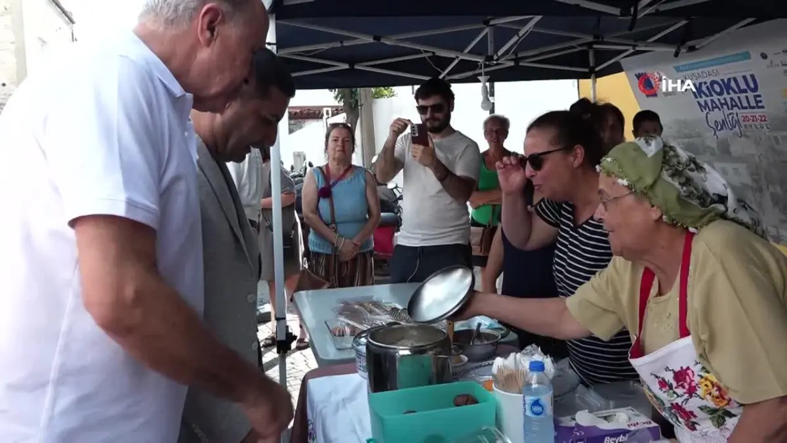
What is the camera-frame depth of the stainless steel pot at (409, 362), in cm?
146.5
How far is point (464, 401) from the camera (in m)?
1.350
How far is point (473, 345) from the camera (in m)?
1.832
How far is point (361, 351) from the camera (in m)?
1.774
